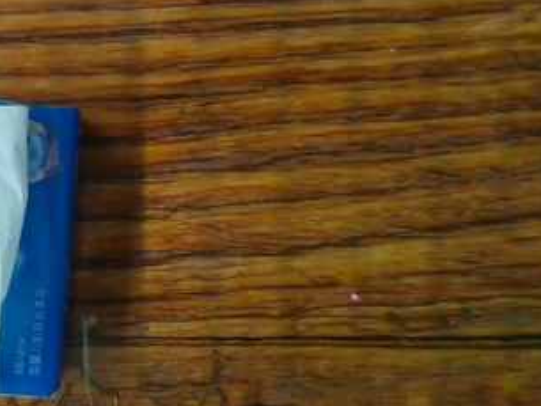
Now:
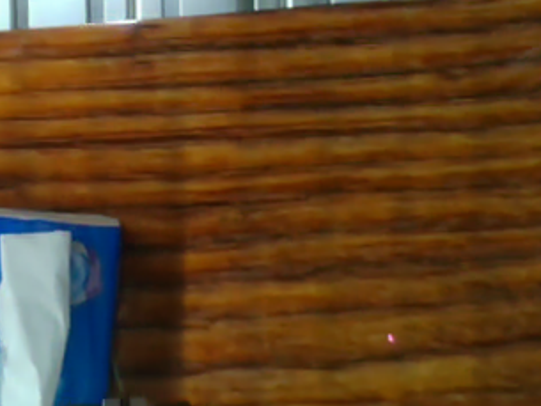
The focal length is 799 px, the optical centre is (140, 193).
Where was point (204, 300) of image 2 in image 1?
[164, 191]
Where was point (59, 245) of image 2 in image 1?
[16, 118]
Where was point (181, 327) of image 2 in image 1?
[141, 217]
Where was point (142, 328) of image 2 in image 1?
[103, 220]
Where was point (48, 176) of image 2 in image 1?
[8, 70]
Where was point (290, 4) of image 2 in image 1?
out of view
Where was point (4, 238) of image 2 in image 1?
out of view
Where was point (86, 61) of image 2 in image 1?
out of view
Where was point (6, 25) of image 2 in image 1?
out of view
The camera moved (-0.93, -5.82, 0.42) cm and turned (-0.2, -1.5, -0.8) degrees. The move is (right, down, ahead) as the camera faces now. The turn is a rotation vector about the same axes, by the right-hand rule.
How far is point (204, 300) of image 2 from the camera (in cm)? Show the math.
In image 1: (164, 191)
Lens distortion: small
With the camera's turn undone = (164, 191) rotated by (0.2, 1.5, 0.8) degrees = (185, 189)
Shift in y = 189 - 300 = -111 px
Pixels from centre = 189 - 193 = -4 px
Depth = (focal length × move down - pixels from centre × move ahead) / shift = (799 × (-5.82) - (-4) × 0.42) / (-111) = (-4650.18 - (-1.68)) / (-111) = -4648.5 / (-111) = 41.9 cm
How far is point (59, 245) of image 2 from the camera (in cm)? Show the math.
In image 1: (16, 118)
Lens distortion: small
With the camera's turn undone = (16, 118) rotated by (0.2, 1.5, 0.8) degrees = (38, 114)
Shift in y = 114 - 245 = -131 px
Pixels from centre = 114 - 193 = -79 px
Depth = (focal length × move down - pixels from centre × move ahead) / shift = (799 × (-5.82) - (-79) × 0.42) / (-131) = (-4650.18 - (-33.18)) / (-131) = -4617 / (-131) = 35.2 cm
